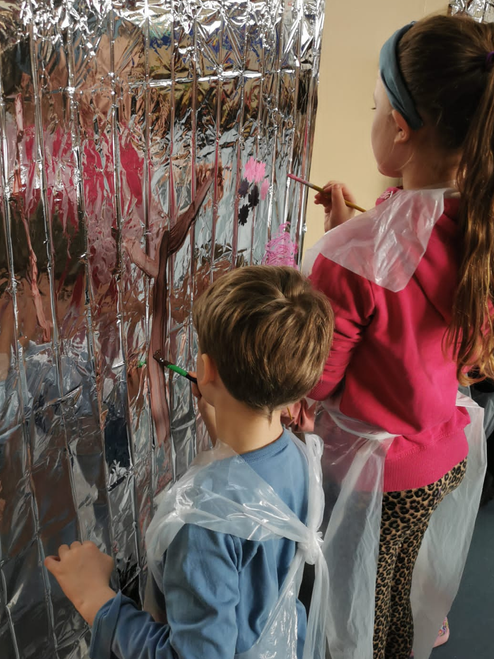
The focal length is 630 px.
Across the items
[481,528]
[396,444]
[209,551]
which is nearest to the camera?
[209,551]

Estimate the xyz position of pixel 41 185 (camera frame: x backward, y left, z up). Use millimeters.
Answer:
(-721, 241, 168)

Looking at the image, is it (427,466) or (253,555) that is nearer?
(253,555)

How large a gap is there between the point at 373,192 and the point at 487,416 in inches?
29.6

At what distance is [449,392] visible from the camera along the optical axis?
1.04 metres

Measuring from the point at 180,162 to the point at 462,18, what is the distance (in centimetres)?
43

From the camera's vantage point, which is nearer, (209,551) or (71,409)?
(209,551)

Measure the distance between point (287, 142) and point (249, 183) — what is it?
0.13m

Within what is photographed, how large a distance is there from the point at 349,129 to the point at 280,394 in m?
1.02

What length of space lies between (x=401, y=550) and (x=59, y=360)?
0.76 m

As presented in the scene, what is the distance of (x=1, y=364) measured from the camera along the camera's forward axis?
76 centimetres

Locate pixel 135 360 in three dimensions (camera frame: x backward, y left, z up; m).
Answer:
(-0.98, 0.17, -0.05)

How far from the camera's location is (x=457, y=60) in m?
0.82

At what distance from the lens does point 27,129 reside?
680 millimetres

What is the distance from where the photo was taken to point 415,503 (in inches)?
43.3

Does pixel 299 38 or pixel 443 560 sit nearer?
pixel 299 38

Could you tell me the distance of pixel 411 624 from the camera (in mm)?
1337

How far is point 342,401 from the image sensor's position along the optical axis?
1.03 m

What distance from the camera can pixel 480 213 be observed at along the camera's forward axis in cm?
87

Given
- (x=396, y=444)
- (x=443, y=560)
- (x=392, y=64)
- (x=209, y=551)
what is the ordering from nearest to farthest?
(x=209, y=551)
(x=392, y=64)
(x=396, y=444)
(x=443, y=560)

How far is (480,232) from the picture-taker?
0.88m

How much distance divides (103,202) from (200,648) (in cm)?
54

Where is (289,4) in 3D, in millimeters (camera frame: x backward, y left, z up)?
(-1020, -70, 538)
